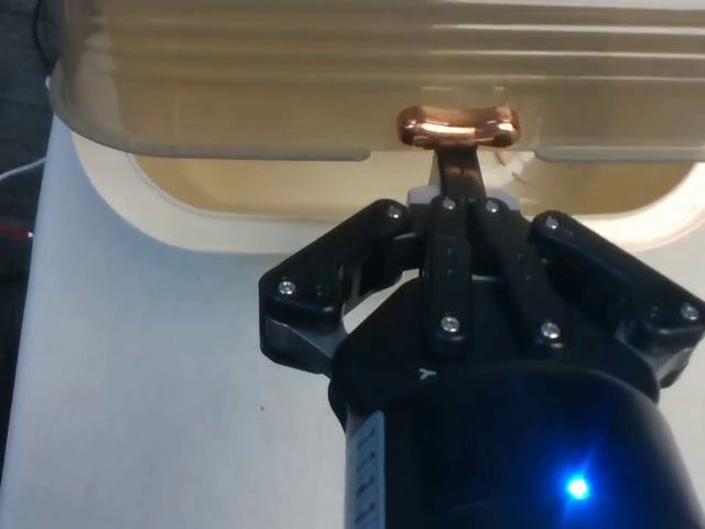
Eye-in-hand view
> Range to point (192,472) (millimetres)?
500 millimetres
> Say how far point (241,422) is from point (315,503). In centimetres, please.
8.2 centimetres
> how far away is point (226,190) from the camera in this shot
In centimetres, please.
47.4 centimetres
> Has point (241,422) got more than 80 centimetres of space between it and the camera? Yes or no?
No
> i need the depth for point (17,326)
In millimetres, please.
1056 millimetres
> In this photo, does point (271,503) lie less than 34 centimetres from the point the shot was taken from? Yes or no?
No
